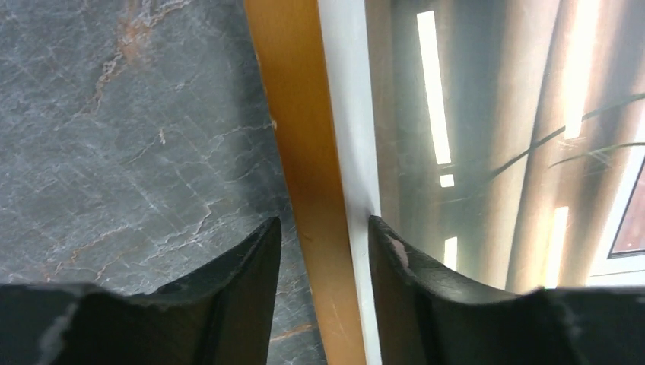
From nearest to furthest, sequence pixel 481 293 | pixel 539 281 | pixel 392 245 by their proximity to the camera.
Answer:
pixel 481 293, pixel 392 245, pixel 539 281

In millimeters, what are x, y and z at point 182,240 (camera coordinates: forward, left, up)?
(161, 71, -28)

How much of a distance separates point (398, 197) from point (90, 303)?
0.13m

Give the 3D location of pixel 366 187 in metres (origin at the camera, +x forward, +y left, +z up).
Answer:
(0.140, -0.017, -0.002)

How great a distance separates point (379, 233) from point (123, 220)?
0.12 m

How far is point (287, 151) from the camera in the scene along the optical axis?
12.6 cm

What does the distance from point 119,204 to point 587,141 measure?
0.20 meters

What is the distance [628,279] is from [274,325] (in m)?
0.20

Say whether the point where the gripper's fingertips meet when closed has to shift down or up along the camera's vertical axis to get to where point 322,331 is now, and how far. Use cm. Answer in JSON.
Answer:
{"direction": "down", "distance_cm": 6.4}

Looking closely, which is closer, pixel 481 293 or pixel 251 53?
pixel 481 293

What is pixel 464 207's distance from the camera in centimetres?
15.0

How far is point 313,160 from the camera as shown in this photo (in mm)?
127

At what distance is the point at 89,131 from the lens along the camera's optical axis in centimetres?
13.2

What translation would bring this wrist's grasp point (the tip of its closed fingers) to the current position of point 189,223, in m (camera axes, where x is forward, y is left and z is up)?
(0.007, 0.064, -0.001)

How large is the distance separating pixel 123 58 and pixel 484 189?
0.15 m

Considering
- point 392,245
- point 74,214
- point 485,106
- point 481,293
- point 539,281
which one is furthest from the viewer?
point 539,281

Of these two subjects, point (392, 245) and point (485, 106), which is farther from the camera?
point (485, 106)

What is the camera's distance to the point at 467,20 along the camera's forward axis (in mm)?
112

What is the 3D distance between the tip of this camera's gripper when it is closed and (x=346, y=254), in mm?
17

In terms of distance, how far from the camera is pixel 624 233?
0.16 m

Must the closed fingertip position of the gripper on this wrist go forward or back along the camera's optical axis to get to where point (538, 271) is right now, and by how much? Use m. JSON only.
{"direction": "forward", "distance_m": 0.020}

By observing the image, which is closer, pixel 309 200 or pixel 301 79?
pixel 301 79

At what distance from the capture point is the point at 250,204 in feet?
0.50

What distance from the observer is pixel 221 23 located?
114 mm

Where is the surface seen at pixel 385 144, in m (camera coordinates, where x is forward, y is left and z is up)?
(0.134, -0.023, 0.016)

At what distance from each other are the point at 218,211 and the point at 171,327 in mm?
109

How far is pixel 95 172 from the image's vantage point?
0.14 m
